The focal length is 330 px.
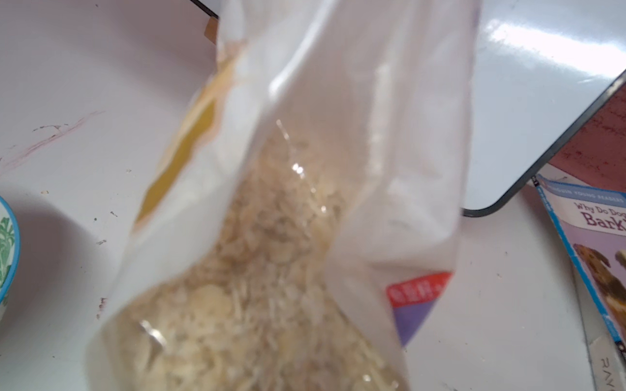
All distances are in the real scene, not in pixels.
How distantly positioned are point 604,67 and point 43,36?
0.506 m

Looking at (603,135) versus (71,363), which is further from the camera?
(603,135)

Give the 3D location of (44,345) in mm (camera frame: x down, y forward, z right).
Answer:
(80, 163, -154)

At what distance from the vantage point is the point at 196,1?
1.261 feet

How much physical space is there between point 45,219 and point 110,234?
46 millimetres

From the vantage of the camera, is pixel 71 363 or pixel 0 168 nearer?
pixel 71 363

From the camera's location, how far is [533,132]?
0.256 meters

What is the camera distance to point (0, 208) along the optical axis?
15.4 cm

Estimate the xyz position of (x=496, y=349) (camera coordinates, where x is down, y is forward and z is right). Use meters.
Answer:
(0.113, 0.265, 0.141)

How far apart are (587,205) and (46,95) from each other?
0.563 metres

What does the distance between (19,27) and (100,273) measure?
32.5 centimetres

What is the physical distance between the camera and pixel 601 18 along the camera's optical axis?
241mm

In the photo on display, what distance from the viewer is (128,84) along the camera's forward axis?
0.338 m

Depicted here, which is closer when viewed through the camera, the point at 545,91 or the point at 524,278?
the point at 545,91

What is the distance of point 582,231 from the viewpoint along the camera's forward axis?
14.08 inches

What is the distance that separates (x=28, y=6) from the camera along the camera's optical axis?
375 millimetres

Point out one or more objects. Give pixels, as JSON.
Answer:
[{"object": "pouch", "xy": [291, 243]}]

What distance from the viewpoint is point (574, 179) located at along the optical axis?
49.5 cm
